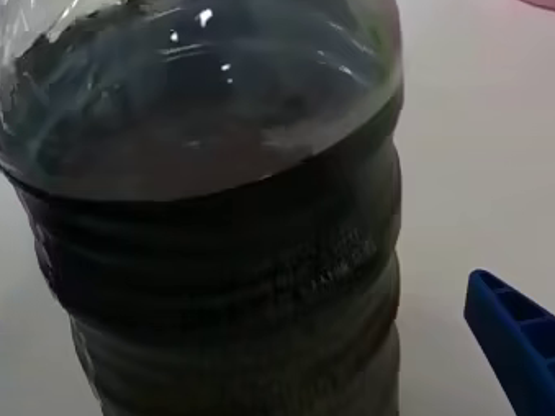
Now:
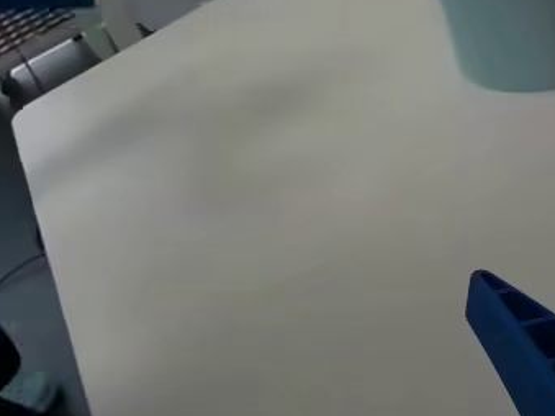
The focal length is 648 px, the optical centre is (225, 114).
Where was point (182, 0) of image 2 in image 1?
out of view
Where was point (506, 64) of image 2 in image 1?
out of view
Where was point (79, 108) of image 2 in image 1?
out of view
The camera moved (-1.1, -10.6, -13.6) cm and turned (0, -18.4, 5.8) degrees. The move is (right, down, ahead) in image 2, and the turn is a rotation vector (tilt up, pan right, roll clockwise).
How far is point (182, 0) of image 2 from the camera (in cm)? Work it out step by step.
Same point in image 1: out of view, so can't triangulate
Depth by eye ≈ 194.6 cm
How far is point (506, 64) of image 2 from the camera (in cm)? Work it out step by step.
Same point in image 1: out of view, so can't triangulate
Depth by eye ≈ 51.6 cm
